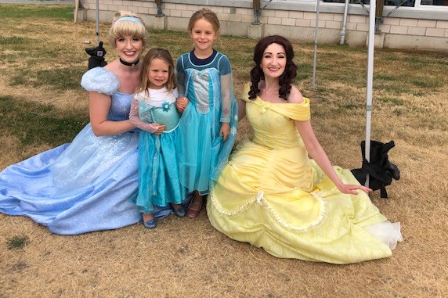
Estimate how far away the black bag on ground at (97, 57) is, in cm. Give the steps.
Opposite edges: (99, 41), (103, 67)
Real span ≈ 23.2 cm
Apparent span = √((103 - 99)² + (67 - 41)²) = 26 px
Focal length ≈ 390 px
Depth = focal length · real span / apparent span = 390 · 23.2 / 26 = 348.0 cm
